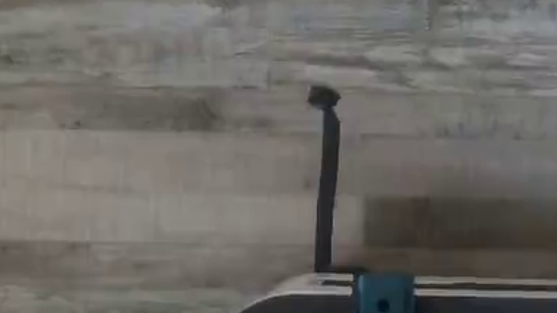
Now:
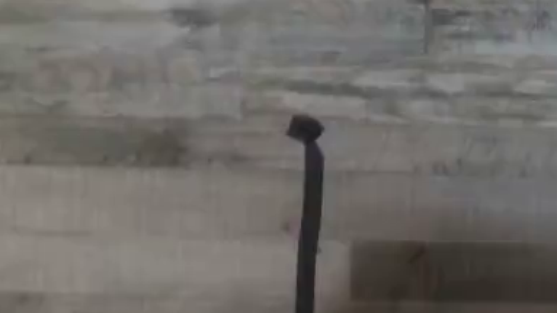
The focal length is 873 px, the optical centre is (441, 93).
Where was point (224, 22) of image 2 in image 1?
[252, 3]
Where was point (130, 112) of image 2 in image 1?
[168, 83]
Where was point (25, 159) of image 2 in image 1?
[76, 124]
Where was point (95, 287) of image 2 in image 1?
[137, 237]
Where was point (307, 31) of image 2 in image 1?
[325, 11]
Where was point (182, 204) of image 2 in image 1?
[214, 164]
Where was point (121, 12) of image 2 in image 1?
out of view
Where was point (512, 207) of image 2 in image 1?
[507, 167]
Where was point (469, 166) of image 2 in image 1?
[468, 130]
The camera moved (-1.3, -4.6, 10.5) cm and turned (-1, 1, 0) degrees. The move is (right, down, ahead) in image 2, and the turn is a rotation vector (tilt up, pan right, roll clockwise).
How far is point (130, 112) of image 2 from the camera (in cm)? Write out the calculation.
Same point in image 1: (168, 83)
Lens distortion: small
Corrected for the turn = (168, 83) rotated by (1, -1, 0) degrees = (151, 68)
Parallax in y = 68 - 112 = -44 px
Pixels from centre = 68 - 93 = -25 px
Depth = (focal length * move down - pixels from centre * move ahead) / parallax = (873 * (-4.6) - (-25) * 10.5) / (-44) = (-4015.8 - (-262.5)) / (-44) = -3753.3 / (-44) = 85.3 cm
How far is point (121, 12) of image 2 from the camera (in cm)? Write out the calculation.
Same point in image 1: out of view, so can't triangulate
Depth by eye ≈ 87.2 cm
